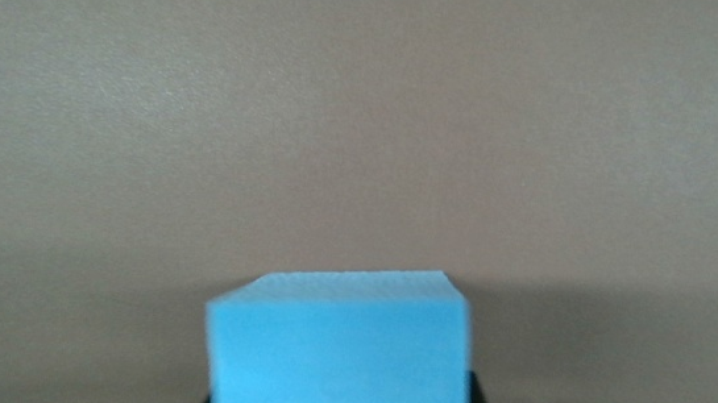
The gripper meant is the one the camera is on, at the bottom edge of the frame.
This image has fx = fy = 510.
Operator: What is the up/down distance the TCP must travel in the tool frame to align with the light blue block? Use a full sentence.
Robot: The up/down offset of the light blue block from the tool axis, in the gripper frame, is 22 mm up.
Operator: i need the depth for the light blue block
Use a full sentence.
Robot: In this image, the depth of the light blue block is roughly 119 mm.
